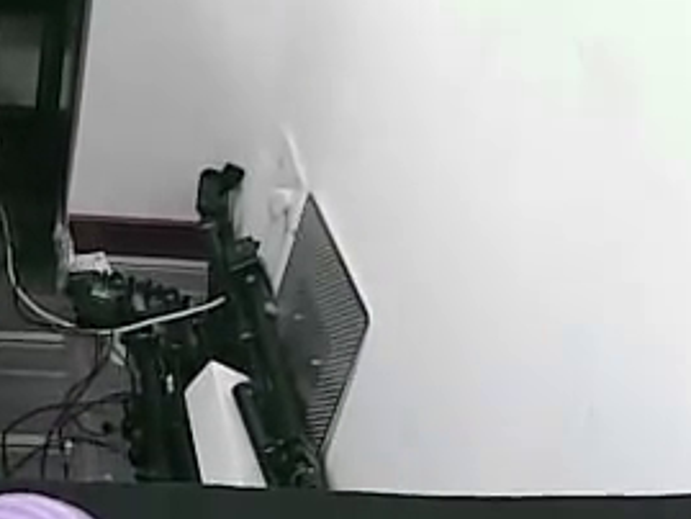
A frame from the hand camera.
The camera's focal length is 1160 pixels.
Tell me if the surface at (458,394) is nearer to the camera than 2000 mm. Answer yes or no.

Yes

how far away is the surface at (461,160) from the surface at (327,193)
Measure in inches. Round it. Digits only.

16

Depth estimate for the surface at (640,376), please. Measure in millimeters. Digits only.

821

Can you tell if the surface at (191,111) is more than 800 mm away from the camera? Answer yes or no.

Yes

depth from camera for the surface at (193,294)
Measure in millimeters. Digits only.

1879

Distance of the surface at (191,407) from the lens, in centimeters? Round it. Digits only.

153

